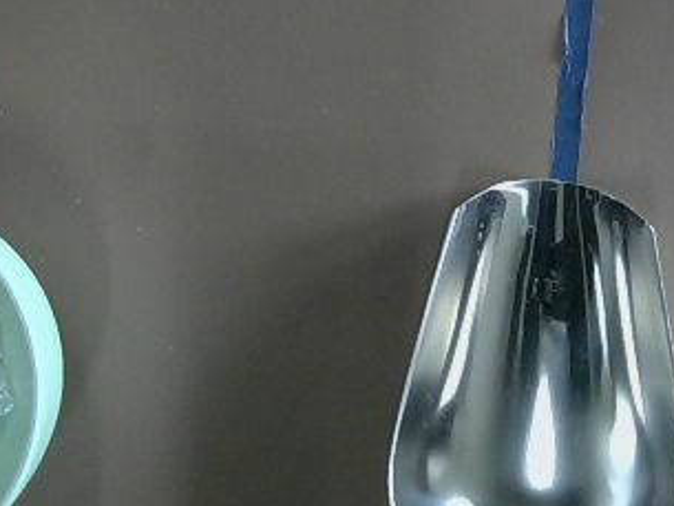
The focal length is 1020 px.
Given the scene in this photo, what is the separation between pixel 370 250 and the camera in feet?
1.243

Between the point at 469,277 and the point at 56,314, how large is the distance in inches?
6.35

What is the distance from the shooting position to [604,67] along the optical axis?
0.355 metres

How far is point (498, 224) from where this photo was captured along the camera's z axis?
0.352 metres

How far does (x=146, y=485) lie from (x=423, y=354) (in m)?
0.125

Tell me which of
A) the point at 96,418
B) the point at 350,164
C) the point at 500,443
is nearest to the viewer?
the point at 500,443

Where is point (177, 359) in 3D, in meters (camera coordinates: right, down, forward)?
(-0.059, 0.039, 0.398)

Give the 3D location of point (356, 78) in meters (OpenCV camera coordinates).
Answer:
(0.007, -0.064, 0.374)

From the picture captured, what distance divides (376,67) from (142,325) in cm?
13.1

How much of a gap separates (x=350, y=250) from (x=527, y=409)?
0.290ft

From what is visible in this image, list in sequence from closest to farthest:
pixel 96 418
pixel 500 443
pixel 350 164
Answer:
pixel 500 443, pixel 350 164, pixel 96 418

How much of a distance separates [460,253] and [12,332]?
17.2 cm

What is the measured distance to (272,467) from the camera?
1.290 ft

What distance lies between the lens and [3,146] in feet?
1.330

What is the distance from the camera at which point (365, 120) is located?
375mm

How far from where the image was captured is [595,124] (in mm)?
358

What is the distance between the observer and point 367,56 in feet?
1.223

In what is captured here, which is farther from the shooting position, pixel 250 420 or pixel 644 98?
pixel 250 420

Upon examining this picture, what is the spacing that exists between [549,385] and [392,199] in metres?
0.089

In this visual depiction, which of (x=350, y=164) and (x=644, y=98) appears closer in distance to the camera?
(x=644, y=98)

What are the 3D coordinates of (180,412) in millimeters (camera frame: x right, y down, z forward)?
(-58, 59, 399)

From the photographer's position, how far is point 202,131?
388mm
